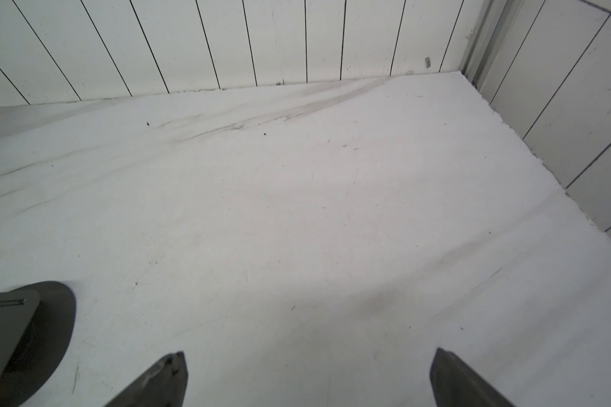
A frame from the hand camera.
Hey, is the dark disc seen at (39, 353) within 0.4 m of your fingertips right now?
Yes
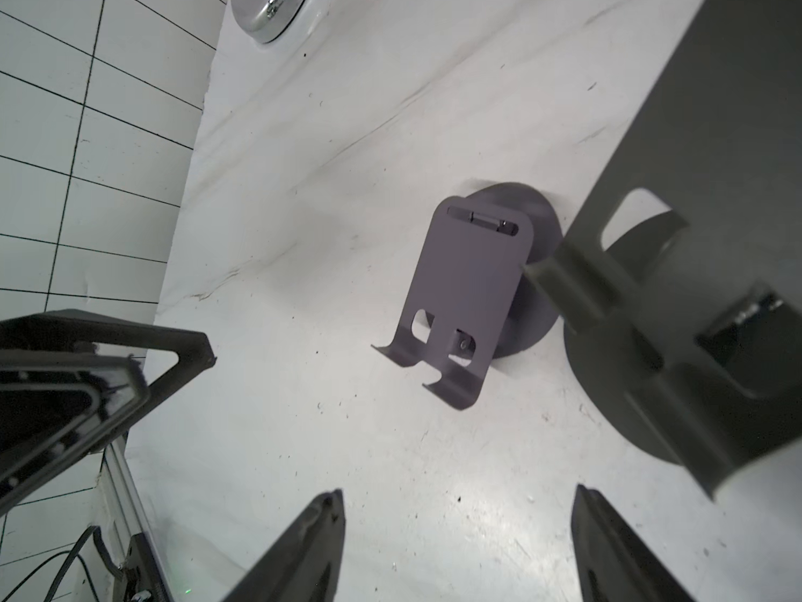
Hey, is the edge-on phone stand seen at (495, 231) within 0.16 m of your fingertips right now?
Yes
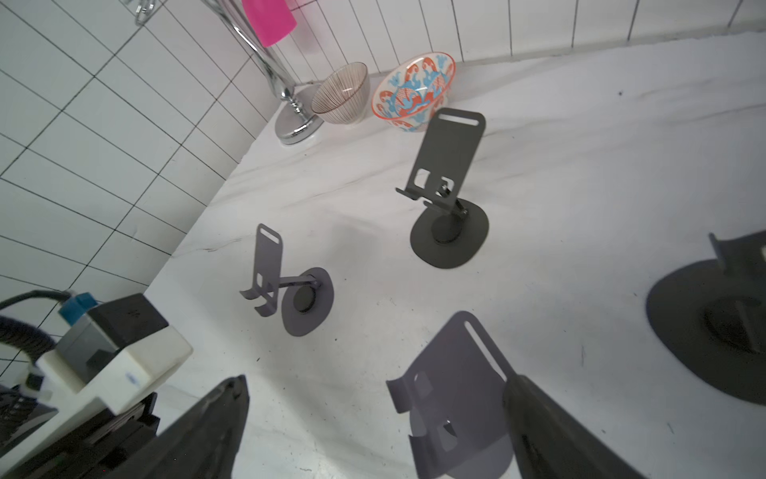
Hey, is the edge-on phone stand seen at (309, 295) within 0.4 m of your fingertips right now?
Yes
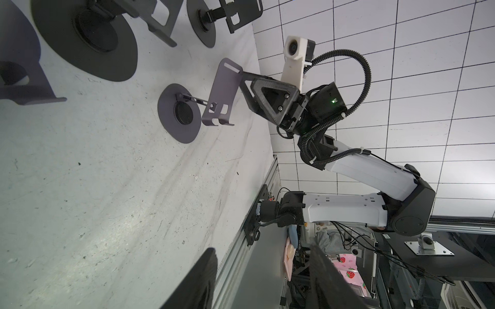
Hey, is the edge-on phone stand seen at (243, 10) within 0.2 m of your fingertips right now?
No
